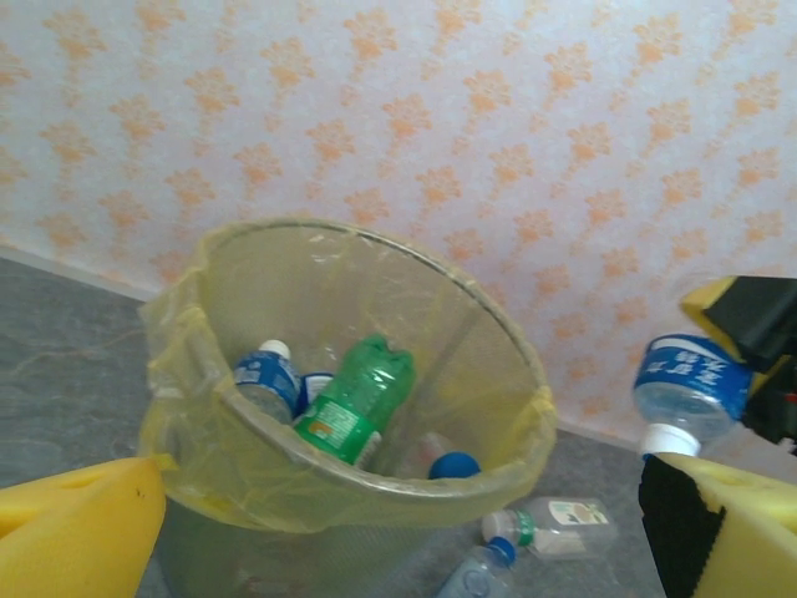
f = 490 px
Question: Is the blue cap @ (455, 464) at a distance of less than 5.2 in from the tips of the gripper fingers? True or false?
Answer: false

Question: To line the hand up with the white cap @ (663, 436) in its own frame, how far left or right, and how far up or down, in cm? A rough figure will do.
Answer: right 17 cm, down 14 cm

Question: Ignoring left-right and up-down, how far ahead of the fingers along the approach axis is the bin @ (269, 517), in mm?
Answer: 115 mm

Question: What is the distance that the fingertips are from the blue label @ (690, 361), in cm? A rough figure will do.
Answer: 30 cm

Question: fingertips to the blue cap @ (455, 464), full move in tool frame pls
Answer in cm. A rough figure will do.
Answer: right 4 cm, down 15 cm, forward 16 cm

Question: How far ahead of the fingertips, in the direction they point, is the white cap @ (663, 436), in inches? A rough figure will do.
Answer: 7 in

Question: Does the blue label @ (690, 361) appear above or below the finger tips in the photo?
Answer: above

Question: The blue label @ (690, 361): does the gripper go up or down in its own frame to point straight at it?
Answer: down

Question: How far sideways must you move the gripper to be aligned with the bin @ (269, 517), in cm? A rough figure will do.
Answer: left 7 cm

